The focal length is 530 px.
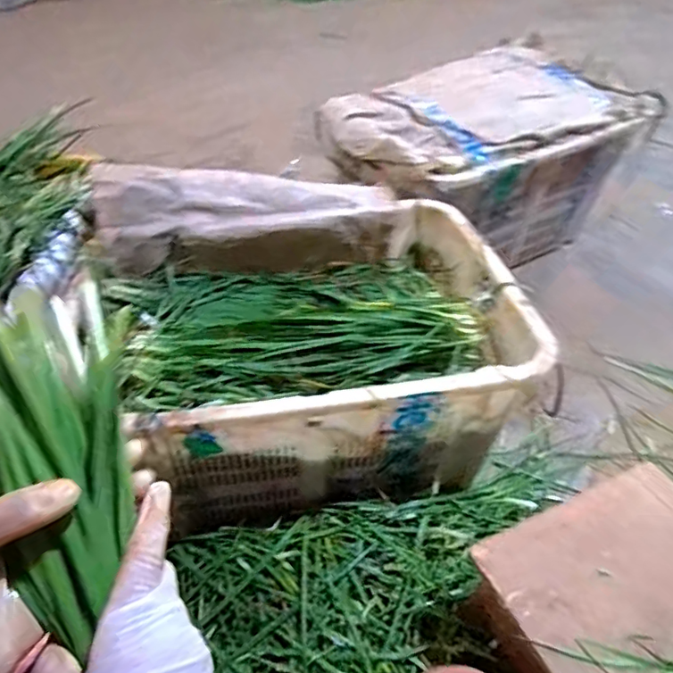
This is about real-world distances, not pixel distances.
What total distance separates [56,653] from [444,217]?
0.943 m

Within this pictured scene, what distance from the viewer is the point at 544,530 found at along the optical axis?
651 millimetres

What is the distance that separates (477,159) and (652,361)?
1.938 ft

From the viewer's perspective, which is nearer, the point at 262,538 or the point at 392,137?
the point at 262,538

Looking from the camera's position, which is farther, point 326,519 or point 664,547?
point 326,519

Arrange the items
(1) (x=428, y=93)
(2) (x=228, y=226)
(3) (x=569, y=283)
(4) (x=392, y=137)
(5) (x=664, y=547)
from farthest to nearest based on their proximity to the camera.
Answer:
(3) (x=569, y=283) → (1) (x=428, y=93) → (4) (x=392, y=137) → (2) (x=228, y=226) → (5) (x=664, y=547)

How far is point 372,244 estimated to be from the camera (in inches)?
41.15

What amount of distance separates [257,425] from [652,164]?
5.792ft

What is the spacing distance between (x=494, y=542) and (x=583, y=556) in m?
0.100

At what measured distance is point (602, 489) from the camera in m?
0.695

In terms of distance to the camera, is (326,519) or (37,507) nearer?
(37,507)

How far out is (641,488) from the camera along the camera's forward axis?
692 mm

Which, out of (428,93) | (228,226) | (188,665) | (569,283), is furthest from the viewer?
(569,283)

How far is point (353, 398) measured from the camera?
2.167 ft

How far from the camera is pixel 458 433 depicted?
794mm

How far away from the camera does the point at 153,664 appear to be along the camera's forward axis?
224 mm

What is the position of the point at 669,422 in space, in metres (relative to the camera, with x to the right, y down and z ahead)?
(0.673, 0.179, 1.126)

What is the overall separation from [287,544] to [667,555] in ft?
1.555

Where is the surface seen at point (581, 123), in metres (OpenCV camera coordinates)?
(0.523, -0.455, 1.225)

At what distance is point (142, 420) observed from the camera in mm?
614

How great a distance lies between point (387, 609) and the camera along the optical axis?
71.7 cm

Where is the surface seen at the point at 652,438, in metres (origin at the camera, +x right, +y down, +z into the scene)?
(0.627, 0.207, 1.099)

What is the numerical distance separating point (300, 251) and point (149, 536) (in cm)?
82.1
